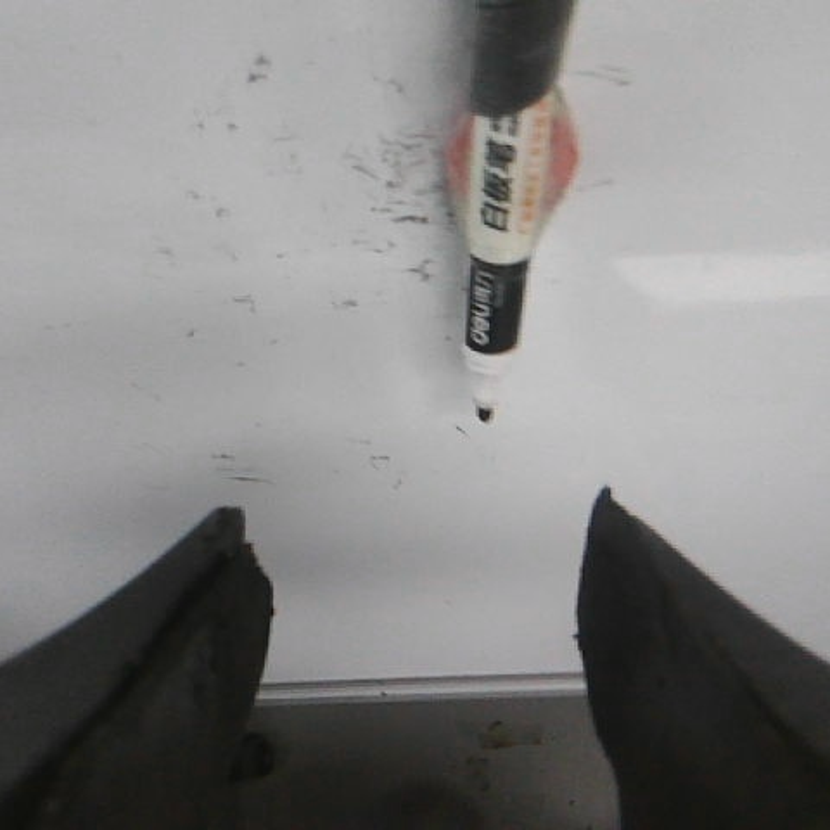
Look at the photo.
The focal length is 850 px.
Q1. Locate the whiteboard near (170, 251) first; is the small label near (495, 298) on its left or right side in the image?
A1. Right

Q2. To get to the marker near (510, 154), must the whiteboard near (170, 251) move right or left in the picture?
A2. Right

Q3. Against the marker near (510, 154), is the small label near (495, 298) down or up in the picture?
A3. Down

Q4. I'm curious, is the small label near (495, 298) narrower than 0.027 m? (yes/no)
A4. Yes

